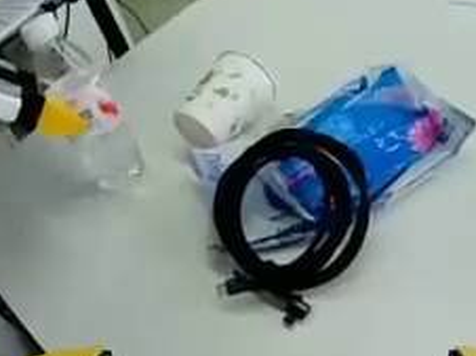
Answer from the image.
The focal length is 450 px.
Set the gripper width for the white paper cup at (234, 93): how wide is it in inches? 2.3
What's your best estimate of how long the white paper cup at (234, 93) is in inches? 3.8
Say the depth of the white paper cup at (234, 93). Use inches. 15.5
